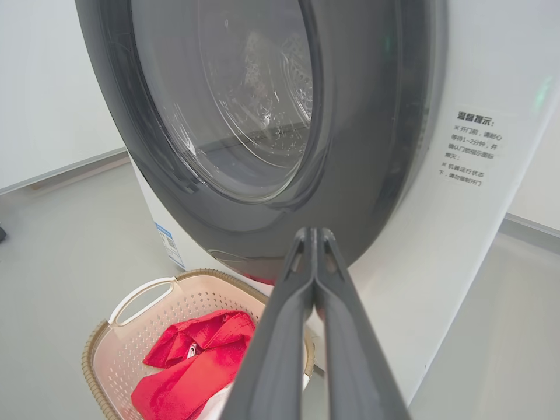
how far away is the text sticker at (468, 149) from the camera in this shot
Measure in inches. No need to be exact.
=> 7 in, roughly.
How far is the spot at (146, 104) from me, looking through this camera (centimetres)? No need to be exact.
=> Estimated at 44 cm.
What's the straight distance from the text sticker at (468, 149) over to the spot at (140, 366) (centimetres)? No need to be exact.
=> Best guess: 51 cm.
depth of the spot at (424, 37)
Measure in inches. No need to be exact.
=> Close to 6 in.
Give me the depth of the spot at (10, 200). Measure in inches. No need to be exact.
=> The camera is 45 in from the spot at (10, 200).
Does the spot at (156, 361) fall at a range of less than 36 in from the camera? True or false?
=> True.
